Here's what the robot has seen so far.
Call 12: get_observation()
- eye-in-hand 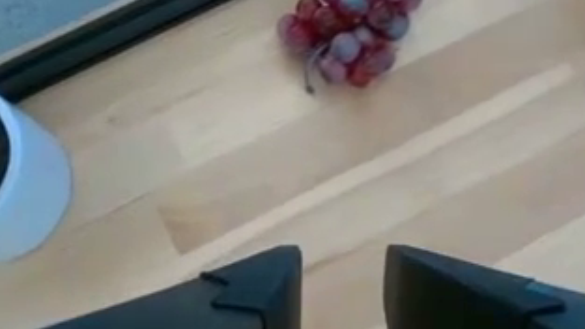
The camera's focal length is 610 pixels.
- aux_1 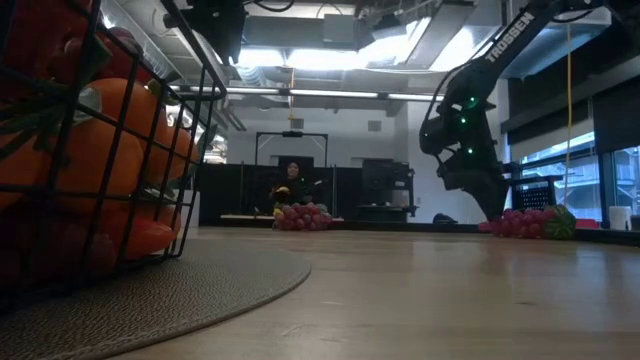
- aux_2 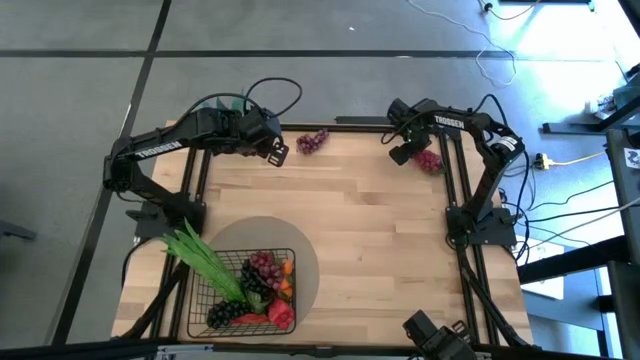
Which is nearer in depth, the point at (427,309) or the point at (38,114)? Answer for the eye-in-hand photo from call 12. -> point at (427,309)
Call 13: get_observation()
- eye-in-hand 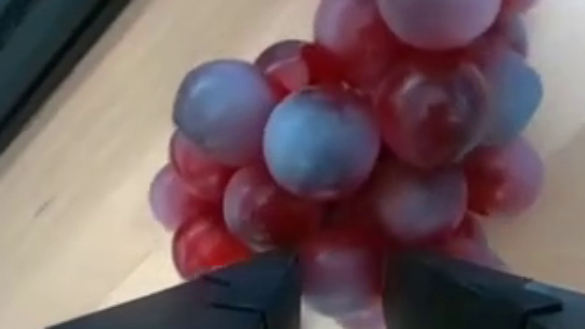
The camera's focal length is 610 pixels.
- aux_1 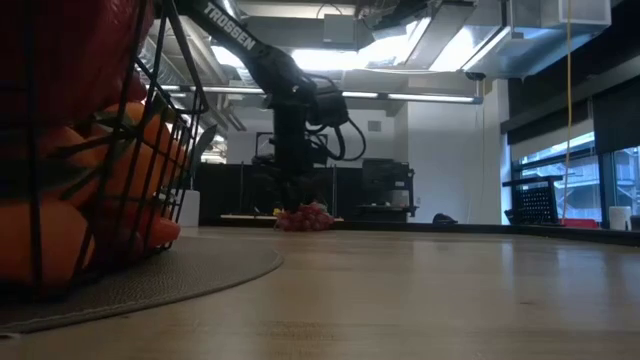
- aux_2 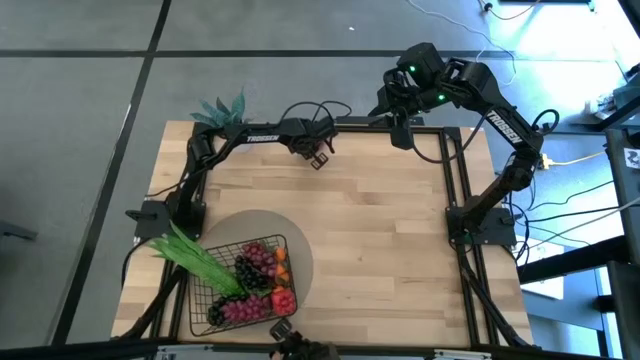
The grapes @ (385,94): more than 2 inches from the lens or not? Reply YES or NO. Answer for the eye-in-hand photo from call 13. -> YES
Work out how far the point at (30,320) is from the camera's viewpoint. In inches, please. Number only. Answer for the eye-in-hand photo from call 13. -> 6.7
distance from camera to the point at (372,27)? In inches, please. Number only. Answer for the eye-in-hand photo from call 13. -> 3.7
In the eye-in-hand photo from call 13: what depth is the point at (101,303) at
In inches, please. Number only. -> 6.4
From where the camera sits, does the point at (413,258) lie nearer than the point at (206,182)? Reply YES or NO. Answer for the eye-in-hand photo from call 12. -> YES
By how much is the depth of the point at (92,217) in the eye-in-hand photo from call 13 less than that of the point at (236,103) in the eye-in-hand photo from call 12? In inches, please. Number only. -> 9.6
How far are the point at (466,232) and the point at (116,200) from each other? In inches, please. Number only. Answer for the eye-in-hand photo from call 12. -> 8.9
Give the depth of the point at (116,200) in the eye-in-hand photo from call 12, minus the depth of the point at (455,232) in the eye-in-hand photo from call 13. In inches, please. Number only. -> 11.3
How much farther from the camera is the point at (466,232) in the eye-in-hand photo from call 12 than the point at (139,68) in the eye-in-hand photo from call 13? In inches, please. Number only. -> 8.9
